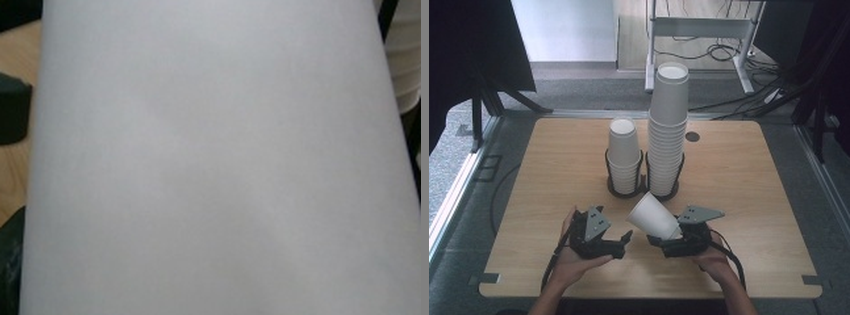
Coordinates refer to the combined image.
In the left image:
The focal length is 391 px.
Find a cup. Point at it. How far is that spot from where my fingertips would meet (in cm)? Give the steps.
Where the fingertips would meet: at (196, 220), depth ≈ 11.2 cm
Cup: at (226, 163), depth ≈ 6.1 cm
Forward = object depth - fingertip depth = 6.1 - 11.2 = -5.1 cm
Right of the fingertips ≈ 0.1 cm
Down from the fingertips ≈ -1.2 cm
Straight-line distance = √(forward² + right² + down²) = √((-5.1)² + 0.1² + (-1.2)²) = 5.2 cm
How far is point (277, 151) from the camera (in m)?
0.06
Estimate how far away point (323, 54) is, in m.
0.07
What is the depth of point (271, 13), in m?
0.07
